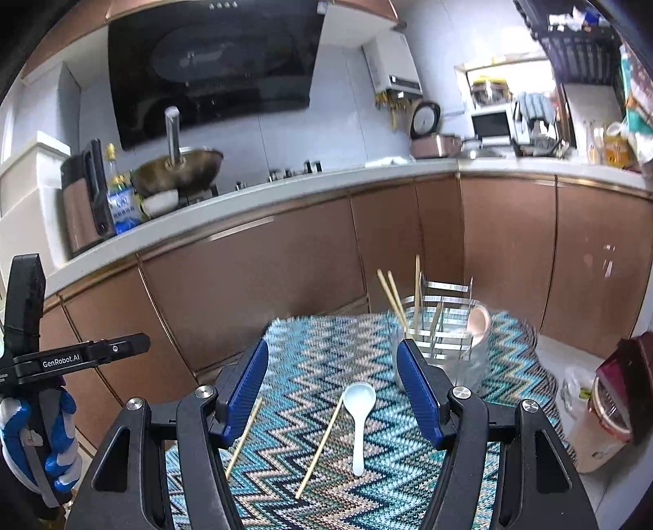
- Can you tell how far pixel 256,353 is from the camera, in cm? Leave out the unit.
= 10.9
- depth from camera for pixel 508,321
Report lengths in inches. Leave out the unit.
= 16.9
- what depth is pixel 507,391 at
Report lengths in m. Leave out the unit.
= 0.288
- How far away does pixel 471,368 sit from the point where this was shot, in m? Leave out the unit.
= 0.279
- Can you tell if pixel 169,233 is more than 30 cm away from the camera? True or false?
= True.
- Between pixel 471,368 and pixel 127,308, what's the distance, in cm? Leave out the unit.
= 66.8
